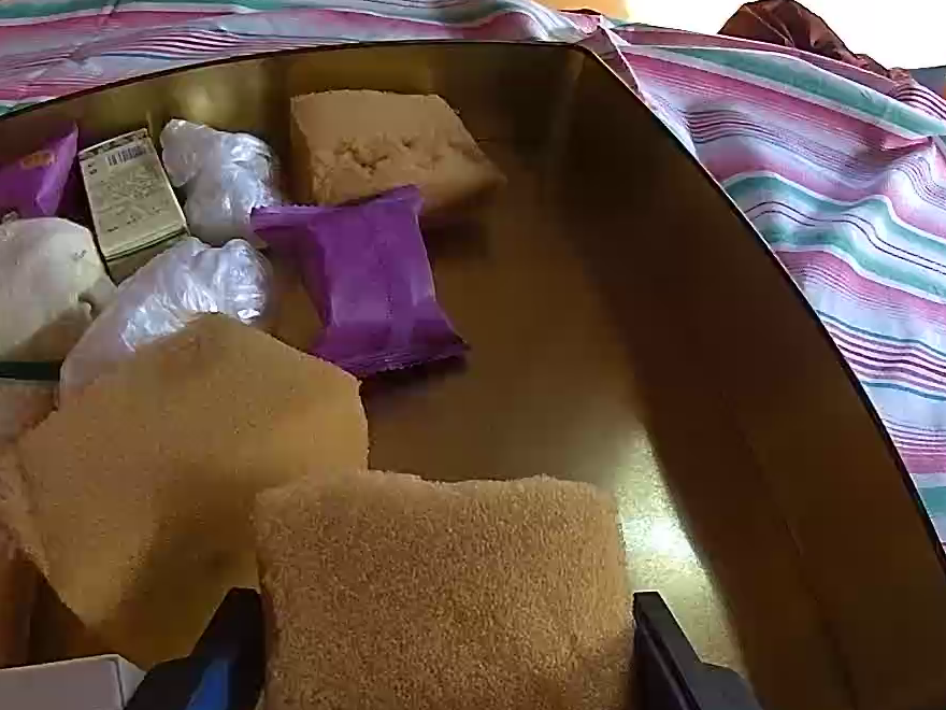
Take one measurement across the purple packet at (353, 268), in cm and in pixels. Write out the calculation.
Actual size ≈ 5.1 cm
Opposite edges: (335, 207), (384, 372)
Size in the image = √((384 − 335)² + (372 − 207)²) = 172 px
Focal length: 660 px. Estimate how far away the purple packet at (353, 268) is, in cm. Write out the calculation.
Depth = focal length × actual size / size in the image = 660 × 5.1 / 172 = 19.6 cm
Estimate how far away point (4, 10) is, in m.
0.352
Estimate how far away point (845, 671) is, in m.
0.155
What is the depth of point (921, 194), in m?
0.334
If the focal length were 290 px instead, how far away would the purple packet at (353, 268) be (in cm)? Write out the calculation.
Depth = focal length × actual size / size in the image = 290 × 5.1 / 172 = 8.6 cm
